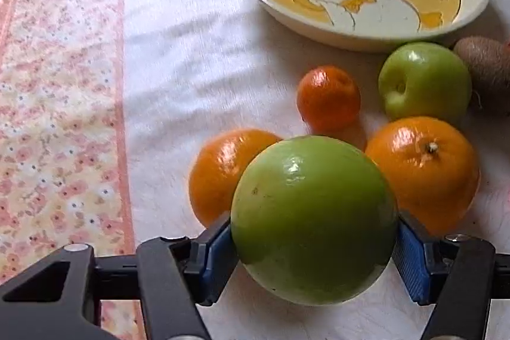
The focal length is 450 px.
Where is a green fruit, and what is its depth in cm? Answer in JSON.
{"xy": [311, 209], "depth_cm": 11.2}
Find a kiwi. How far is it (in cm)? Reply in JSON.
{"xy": [503, 80], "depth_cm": 25.0}
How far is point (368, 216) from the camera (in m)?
0.12
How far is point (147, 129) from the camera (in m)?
0.26
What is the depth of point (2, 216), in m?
0.21
